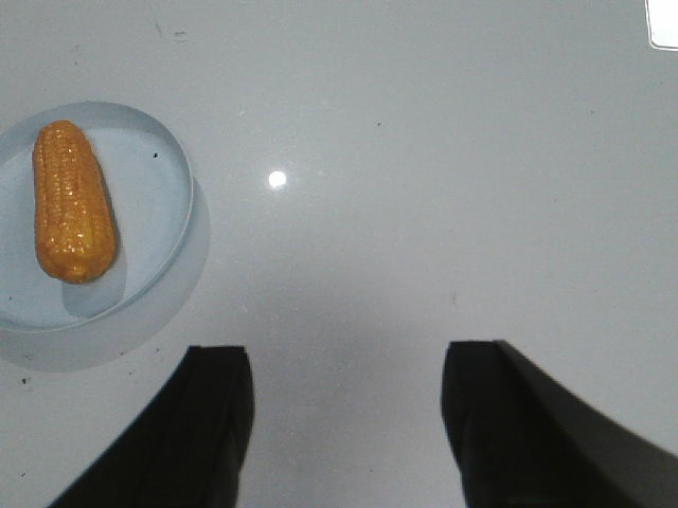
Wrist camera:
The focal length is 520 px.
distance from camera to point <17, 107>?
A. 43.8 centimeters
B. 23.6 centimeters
A
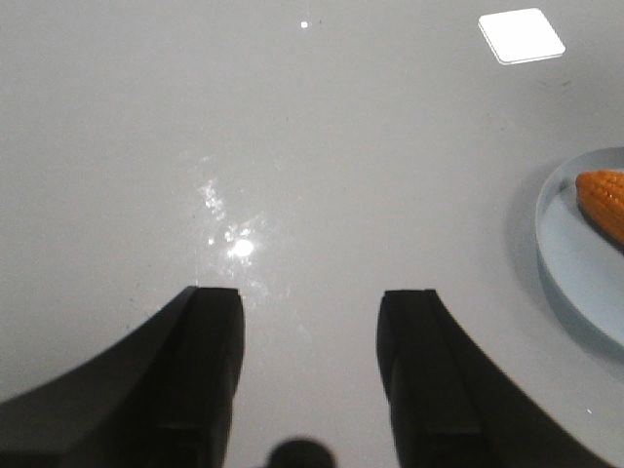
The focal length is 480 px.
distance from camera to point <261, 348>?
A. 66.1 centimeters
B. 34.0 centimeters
B
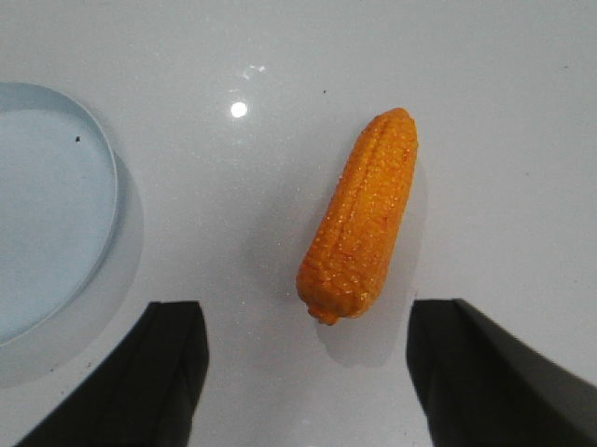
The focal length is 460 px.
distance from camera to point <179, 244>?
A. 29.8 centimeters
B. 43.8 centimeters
A
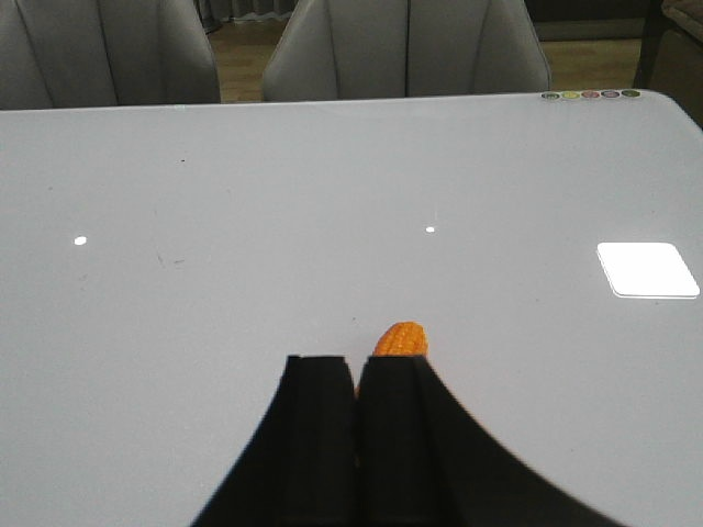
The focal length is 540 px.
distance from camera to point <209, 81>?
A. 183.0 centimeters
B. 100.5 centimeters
B
